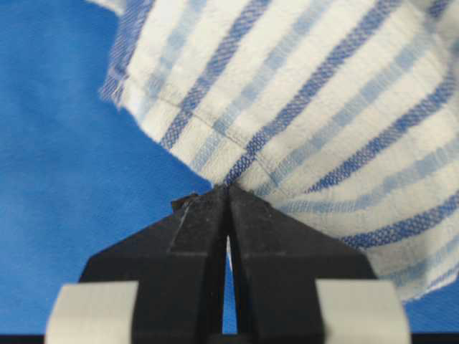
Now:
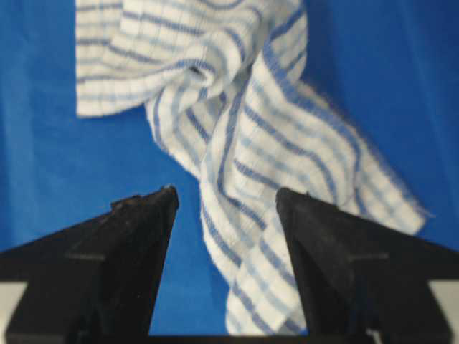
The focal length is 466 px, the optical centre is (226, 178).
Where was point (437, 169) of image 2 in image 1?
out of view
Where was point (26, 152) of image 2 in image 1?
out of view
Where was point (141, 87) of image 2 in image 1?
out of view
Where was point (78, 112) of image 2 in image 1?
out of view
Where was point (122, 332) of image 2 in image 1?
on the gripper
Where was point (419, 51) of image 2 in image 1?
out of view
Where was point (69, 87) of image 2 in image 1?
out of view
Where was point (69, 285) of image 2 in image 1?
on the gripper
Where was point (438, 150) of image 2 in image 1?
out of view
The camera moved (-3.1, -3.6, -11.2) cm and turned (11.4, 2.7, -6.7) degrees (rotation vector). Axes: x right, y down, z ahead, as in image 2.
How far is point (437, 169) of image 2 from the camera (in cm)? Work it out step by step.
Match in image 1: out of view, so can't triangulate
Depth ≈ 29.6 cm
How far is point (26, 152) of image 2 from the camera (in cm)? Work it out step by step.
Match in image 1: out of view, so can't triangulate
Depth ≈ 29.1 cm
